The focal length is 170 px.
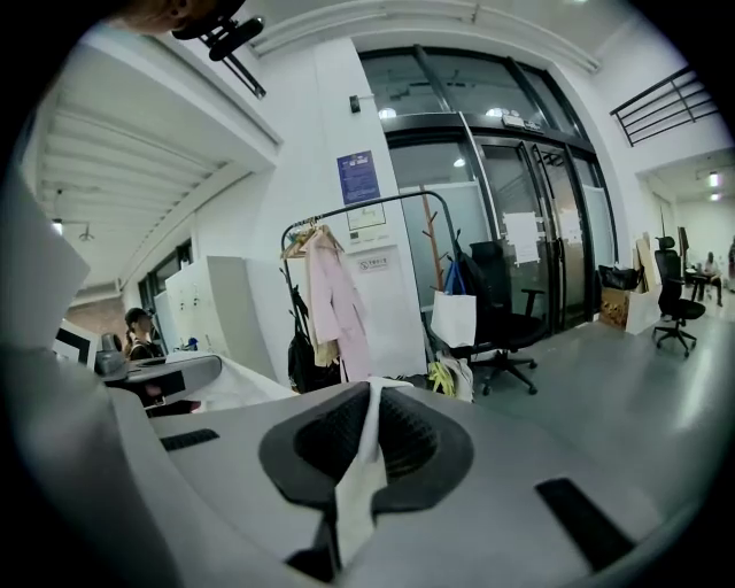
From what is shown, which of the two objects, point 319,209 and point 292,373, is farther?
point 319,209

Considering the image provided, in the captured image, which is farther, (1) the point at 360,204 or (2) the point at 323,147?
(2) the point at 323,147

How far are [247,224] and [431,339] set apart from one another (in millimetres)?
2233

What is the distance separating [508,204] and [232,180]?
9.916 ft

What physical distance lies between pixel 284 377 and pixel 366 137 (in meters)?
2.509

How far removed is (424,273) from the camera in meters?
1.738

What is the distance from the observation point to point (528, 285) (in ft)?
5.333

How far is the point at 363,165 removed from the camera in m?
1.263

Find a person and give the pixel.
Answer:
(138, 326)

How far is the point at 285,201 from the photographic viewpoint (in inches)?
54.76

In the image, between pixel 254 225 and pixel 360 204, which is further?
pixel 254 225

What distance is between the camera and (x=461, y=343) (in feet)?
2.848

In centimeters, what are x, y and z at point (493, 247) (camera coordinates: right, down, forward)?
(113.3, -46.4, 141.4)

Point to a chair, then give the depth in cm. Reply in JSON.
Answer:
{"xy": [505, 322], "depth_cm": 131.4}

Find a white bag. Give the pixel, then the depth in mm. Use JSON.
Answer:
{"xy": [454, 319], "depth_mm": 896}

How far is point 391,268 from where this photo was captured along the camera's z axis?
4.671 feet

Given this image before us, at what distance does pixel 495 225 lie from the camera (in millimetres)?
1486

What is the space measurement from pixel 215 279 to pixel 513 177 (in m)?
3.213

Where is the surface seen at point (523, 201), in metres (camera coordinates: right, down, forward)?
(1.732, -1.098, 1.480)

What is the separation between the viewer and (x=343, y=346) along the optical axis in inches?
36.80
